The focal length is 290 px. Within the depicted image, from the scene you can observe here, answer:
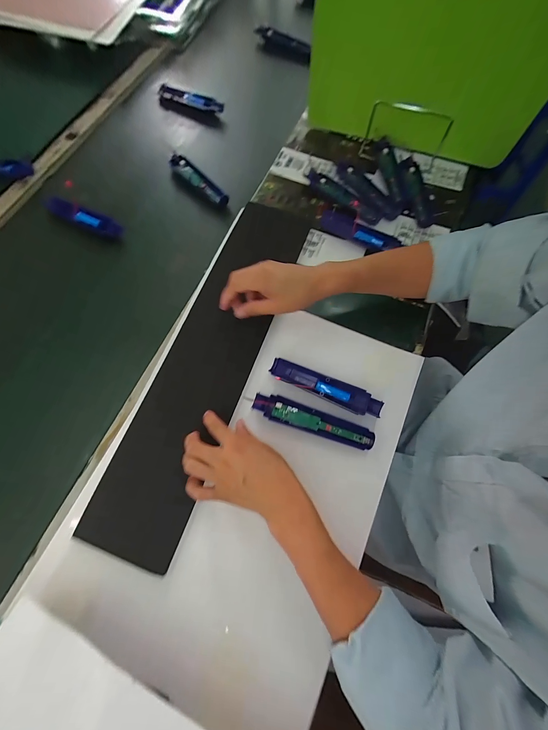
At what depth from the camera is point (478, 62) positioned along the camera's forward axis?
1.204 feet

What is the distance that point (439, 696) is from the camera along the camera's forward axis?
0.801 ft

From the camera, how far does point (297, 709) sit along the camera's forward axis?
0.323 metres

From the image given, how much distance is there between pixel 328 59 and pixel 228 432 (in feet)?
1.544

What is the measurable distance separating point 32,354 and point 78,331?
0.096 meters

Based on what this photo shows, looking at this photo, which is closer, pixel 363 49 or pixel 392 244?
pixel 363 49

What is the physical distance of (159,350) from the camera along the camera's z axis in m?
0.474

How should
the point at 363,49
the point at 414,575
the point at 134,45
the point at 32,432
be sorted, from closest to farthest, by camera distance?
the point at 363,49
the point at 414,575
the point at 32,432
the point at 134,45

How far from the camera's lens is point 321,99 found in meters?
0.468

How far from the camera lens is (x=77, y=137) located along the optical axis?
0.642 meters

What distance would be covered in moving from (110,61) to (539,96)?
3.103 ft

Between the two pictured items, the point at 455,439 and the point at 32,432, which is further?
the point at 32,432

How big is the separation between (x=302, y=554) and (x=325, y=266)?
34.5 cm

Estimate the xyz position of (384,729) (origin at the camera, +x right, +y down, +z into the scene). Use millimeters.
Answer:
(94, 308, 244)

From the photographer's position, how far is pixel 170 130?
699 millimetres

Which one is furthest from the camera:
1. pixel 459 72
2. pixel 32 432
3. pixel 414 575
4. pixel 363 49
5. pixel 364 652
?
pixel 32 432

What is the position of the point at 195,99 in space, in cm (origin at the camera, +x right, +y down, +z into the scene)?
(-18.1, -61.3, 66.4)

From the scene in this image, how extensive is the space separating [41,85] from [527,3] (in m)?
1.080

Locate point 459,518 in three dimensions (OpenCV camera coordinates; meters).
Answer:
(0.212, 0.176, 0.330)

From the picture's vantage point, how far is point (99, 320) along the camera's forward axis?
0.588 metres

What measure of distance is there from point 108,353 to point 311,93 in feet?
1.970

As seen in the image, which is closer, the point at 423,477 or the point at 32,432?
the point at 423,477

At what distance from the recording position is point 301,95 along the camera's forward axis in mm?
872
